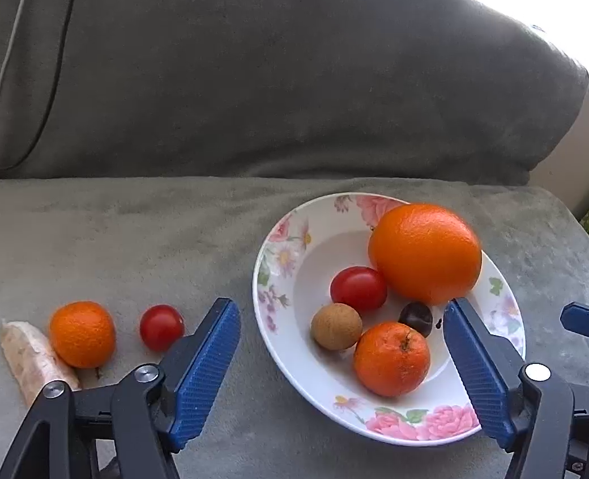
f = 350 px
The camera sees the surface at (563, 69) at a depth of 285 millimetres.
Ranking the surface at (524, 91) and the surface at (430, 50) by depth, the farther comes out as the surface at (524, 91).
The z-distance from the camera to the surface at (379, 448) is 159 millimetres.
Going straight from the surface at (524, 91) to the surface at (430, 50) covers 149 millimetres.
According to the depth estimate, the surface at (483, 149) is 361 millimetres from the camera.
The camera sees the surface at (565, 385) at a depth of 60 millimetres.
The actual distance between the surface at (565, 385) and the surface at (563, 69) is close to 412 millimetres.
